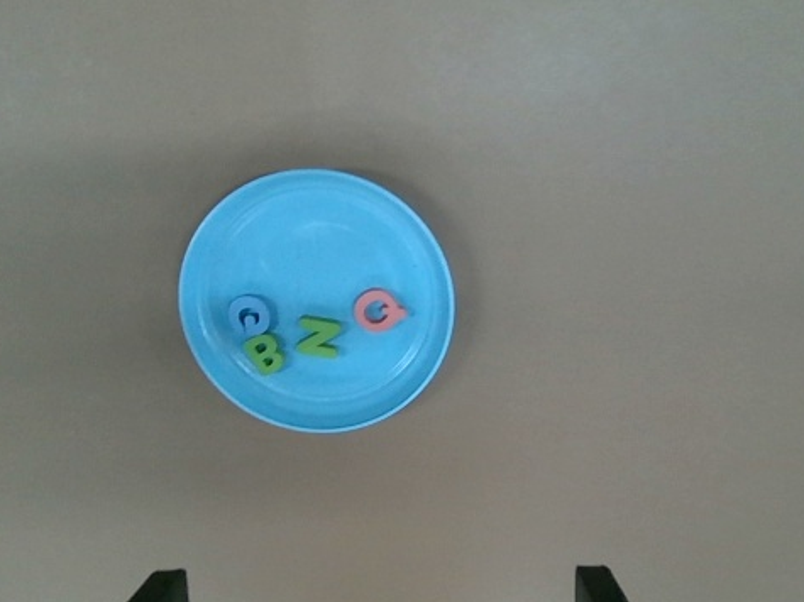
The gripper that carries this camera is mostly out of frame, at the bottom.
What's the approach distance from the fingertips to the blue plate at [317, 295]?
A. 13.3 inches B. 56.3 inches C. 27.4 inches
A.
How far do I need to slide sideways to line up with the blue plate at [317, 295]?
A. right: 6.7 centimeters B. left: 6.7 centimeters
B.
